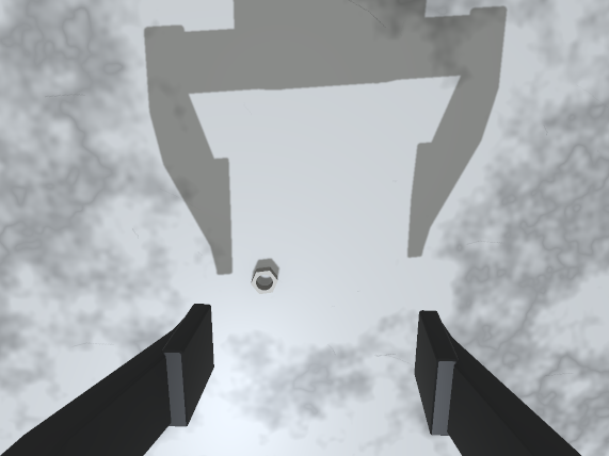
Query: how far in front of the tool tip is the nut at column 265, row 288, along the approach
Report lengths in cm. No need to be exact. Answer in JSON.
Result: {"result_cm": 3}
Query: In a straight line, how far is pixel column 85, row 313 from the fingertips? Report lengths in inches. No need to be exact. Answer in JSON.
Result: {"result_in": 4}
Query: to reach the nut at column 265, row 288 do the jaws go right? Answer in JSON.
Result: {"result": false}
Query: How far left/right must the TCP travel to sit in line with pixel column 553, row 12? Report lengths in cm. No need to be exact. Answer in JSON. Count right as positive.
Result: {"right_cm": 9}
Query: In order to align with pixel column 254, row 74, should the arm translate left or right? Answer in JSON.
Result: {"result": "left"}
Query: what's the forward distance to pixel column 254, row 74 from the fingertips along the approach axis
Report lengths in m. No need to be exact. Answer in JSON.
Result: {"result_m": 0.04}
